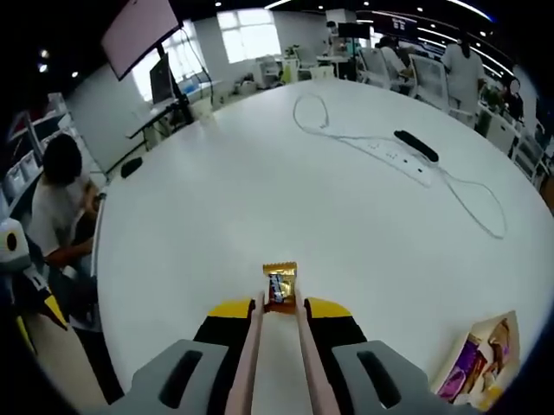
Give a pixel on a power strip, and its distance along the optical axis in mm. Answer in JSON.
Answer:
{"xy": [405, 160], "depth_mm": 268}

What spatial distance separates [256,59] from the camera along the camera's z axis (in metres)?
3.392

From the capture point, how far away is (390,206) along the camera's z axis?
0.708ft

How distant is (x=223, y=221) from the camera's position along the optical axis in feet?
0.812

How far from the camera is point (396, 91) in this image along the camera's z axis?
1.209m

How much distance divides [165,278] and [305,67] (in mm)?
3860

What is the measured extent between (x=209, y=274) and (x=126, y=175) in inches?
21.25

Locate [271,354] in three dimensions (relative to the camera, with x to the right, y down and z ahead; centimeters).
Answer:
(-0.8, 13.1, 13.6)

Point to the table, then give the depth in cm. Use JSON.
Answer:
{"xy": [216, 207], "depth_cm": 26.7}

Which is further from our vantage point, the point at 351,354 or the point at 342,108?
the point at 342,108

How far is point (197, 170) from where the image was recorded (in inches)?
13.70

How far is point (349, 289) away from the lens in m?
0.164

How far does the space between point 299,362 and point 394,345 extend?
0.093 m

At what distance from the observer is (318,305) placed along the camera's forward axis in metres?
0.093

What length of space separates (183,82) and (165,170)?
14.562 ft

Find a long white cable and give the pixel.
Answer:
(472,203)

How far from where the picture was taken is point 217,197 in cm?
28.2

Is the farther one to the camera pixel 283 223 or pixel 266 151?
pixel 266 151

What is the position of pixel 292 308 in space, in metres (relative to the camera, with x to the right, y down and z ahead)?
(0.009, 0.069, 0.123)

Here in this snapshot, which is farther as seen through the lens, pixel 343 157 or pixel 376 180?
pixel 343 157

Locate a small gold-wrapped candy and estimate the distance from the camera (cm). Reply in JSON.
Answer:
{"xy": [279, 284], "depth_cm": 13.5}

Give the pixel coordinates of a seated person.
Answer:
(61, 203)
